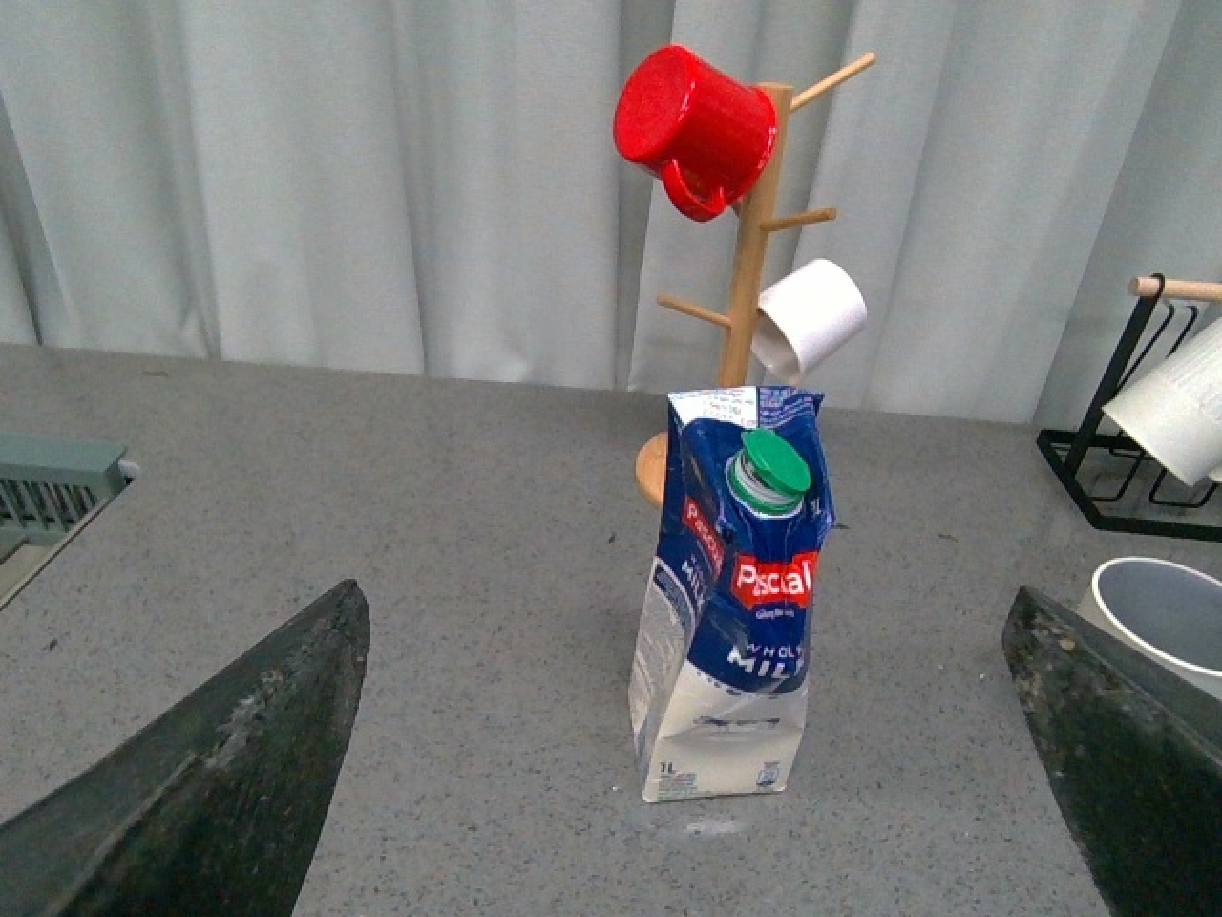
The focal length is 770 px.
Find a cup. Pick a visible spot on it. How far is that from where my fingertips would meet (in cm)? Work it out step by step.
Where the fingertips would meet: at (687, 609), depth: about 10.2 cm
Cup: at (697, 128), depth: about 41.4 cm
Forward = object depth - fingertip depth = 41.4 - 10.2 = 31.2 cm
Right of the fingertips: about 3.7 cm
Down from the fingertips: about -20.5 cm
Distance = sqrt(forward^2 + right^2 + down^2) = sqrt(31.2^2 + 3.7^2 + (-20.5)^2) = 37.5 cm
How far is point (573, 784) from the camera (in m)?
0.39
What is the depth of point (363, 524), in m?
0.55
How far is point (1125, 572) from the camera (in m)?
0.41
